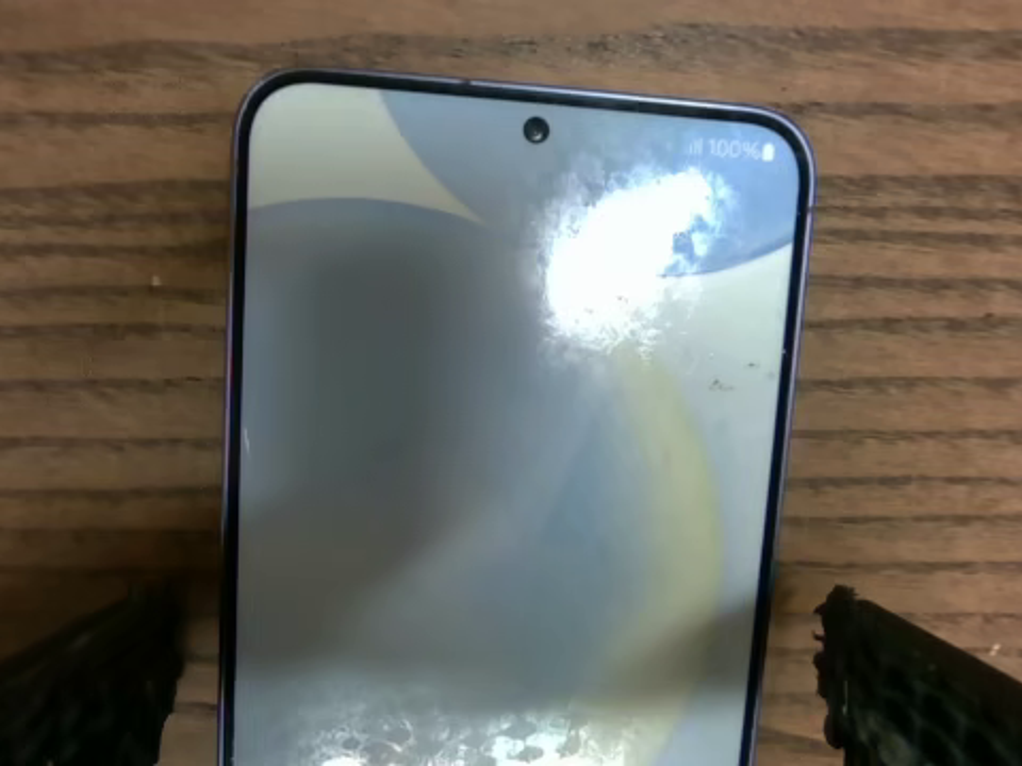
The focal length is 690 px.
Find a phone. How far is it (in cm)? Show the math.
Location: (518, 245)
Edge pixels: (229, 416), (786, 431)
Size in the image = sqrt((786 - 229)^2 + (431 - 416)^2) = 557 px
True size: about 8.1 cm
Depth = focal length * true size / size in the image = 690 * 8.1 / 557 = 10.0 cm
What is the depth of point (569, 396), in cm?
9.8
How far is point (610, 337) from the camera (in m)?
0.10
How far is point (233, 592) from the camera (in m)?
0.10
